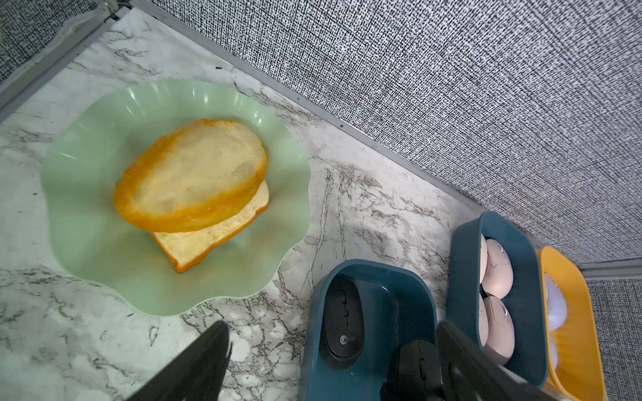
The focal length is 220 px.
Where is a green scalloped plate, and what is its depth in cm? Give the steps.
Position in the image: (87, 209)
Edge pixels: (161, 78), (194, 306)
Apparent size = sqrt((194 - 161)^2 + (306 - 78)^2) = 230 px
Actual size ≈ 21.4 cm
Depth = focal length * actual size / apparent size = 220 * 21.4 / 230 = 20.5 cm
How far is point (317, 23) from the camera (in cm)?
31.5
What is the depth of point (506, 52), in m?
0.287
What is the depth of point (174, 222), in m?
0.197
